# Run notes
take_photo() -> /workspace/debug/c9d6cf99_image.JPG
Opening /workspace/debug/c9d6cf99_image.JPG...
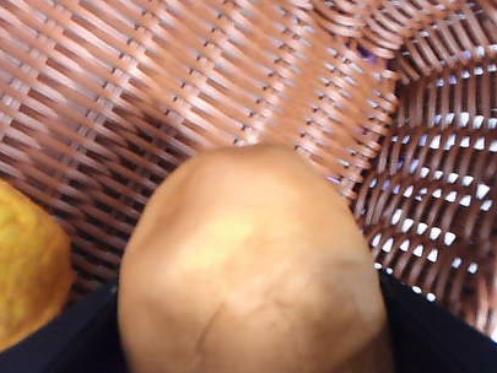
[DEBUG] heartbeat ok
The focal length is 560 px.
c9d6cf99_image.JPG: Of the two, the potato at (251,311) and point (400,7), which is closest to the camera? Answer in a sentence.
The nearer to the camera, of the potato at (251,311) and point (400,7), is the potato at (251,311).

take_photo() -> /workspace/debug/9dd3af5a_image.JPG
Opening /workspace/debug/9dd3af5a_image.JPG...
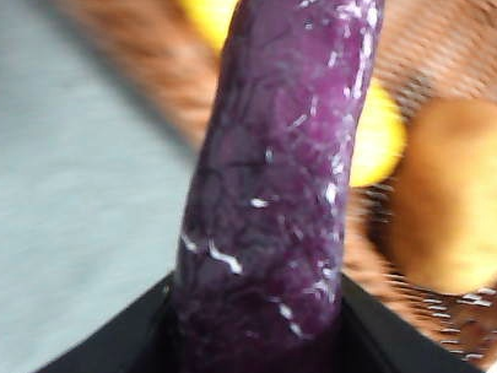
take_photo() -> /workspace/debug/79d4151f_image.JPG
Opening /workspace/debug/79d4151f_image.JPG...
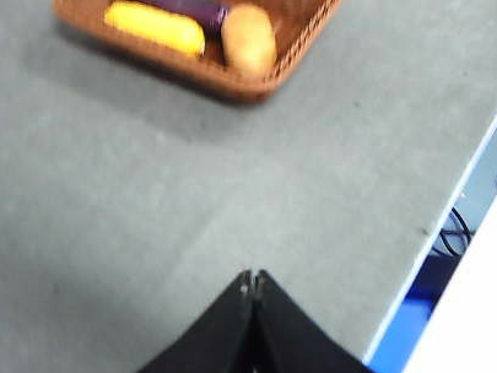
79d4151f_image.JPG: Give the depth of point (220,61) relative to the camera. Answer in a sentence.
Looking through the camera, point (220,61) is about 62.4 cm away.

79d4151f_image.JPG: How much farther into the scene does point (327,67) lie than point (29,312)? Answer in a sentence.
Compared with point (29,312), point (327,67) is farther from the lens by 13.1 cm.

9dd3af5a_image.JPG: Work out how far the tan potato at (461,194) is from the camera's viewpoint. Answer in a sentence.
The distance from the camera to the tan potato at (461,194) comes out to 28.4 cm.

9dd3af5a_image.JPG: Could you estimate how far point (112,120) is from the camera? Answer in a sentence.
The photo places point (112,120) at a depth of 30.4 cm.

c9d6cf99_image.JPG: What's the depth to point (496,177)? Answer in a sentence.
The distance from the camera to point (496,177) comes out to 19.7 cm.

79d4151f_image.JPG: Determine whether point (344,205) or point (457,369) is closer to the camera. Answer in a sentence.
Looking at point (344,205) and point (457,369), what sits nearer the lens is point (457,369).

